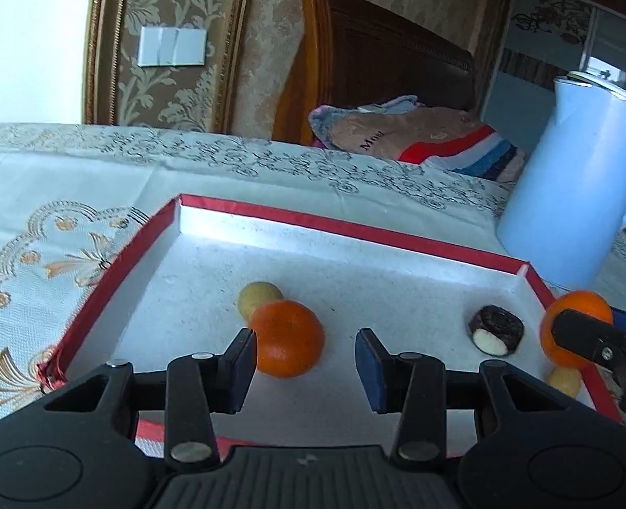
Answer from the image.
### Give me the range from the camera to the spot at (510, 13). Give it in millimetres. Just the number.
2741

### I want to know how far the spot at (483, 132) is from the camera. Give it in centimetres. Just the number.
167.1

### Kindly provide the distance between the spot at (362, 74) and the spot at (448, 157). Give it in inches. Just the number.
16.3

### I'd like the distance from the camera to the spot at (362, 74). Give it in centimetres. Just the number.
124.7

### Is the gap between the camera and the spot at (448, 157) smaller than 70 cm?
no

